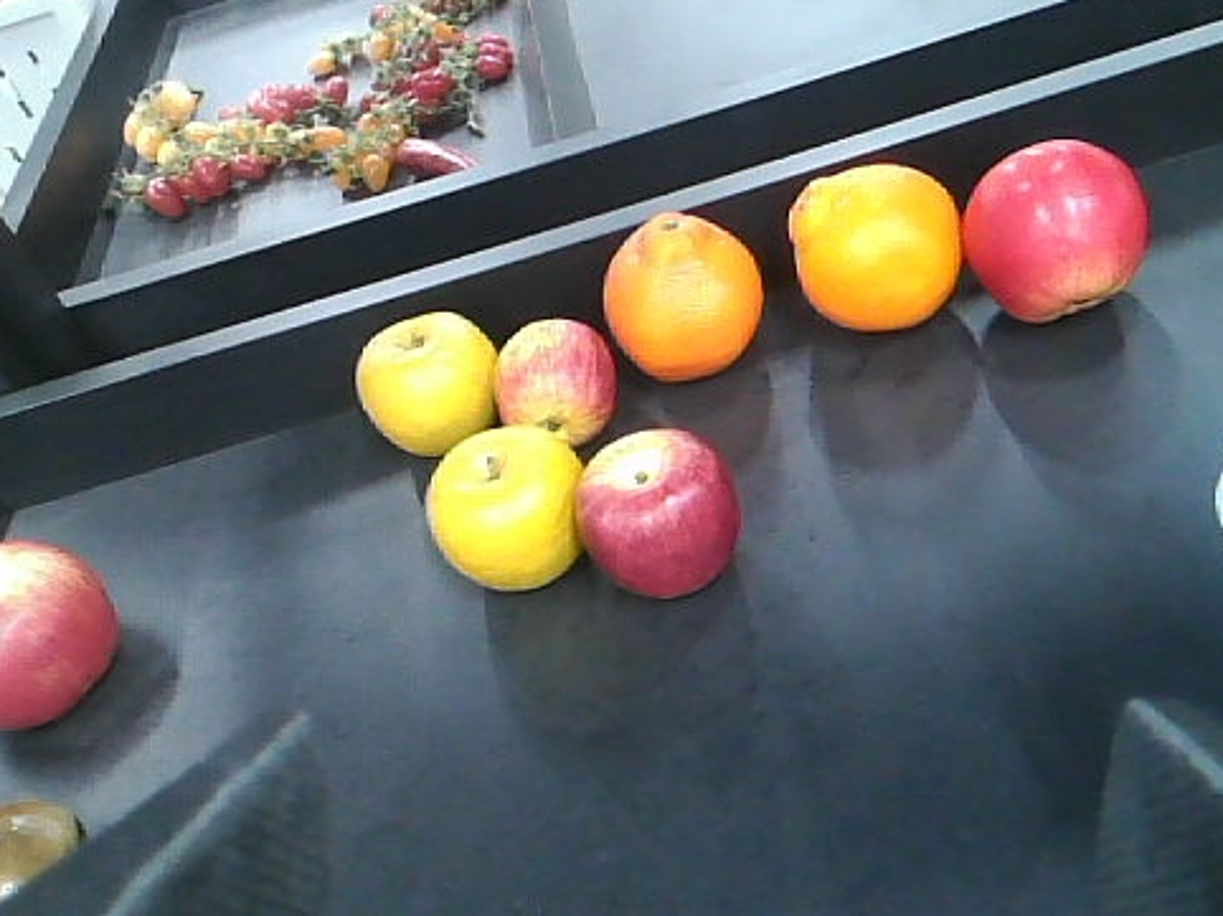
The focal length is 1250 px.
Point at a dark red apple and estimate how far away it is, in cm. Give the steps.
Location: (655, 498)
Endpoints: (658, 430), (658, 597)
Size in pixels = 597 − 430 = 167 px
True size ≈ 8.0 cm
Distance from the camera = focal length × true size / size in pixels = 1250 × 8.0 / 167 = 59.9 cm
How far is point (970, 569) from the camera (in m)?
0.58
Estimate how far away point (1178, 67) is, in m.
0.74
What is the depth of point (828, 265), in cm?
67.9
